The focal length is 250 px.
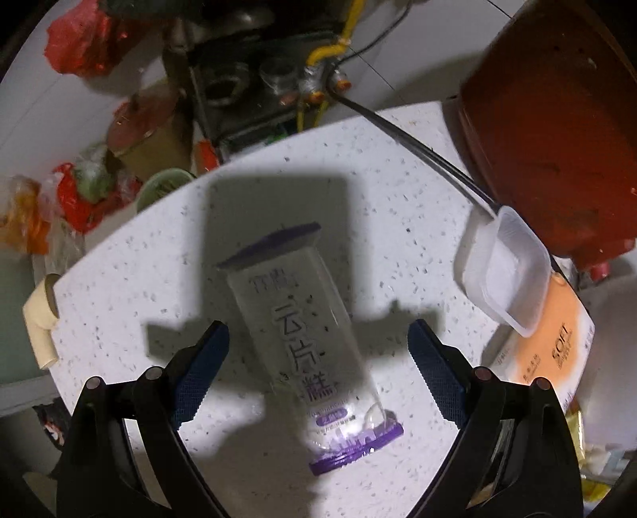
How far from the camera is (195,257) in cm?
12.0

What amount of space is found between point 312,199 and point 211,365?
101mm

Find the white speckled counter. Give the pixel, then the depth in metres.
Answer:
[378,223], 0.142 metres

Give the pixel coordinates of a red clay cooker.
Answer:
[550, 120]

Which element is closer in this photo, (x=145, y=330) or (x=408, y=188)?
(x=145, y=330)

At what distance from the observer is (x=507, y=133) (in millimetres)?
113

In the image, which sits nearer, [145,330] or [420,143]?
[145,330]

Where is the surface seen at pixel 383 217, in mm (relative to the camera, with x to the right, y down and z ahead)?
(38, -25, 144)

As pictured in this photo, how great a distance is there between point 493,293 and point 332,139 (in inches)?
6.14

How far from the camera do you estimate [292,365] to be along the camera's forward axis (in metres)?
0.104

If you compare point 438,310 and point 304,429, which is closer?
point 304,429

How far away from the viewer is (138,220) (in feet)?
0.380

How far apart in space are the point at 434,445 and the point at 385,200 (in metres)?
0.179

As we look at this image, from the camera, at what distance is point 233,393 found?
0.111 m

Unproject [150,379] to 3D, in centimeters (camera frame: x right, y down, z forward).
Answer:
(-5.8, 4.1, 6.1)

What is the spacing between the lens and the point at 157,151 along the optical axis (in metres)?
0.686

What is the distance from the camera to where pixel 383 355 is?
0.129 m

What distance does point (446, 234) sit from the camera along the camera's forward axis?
0.496ft

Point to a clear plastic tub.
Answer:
(503, 271)

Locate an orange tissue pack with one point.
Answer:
(557, 339)

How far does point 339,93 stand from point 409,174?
496 millimetres
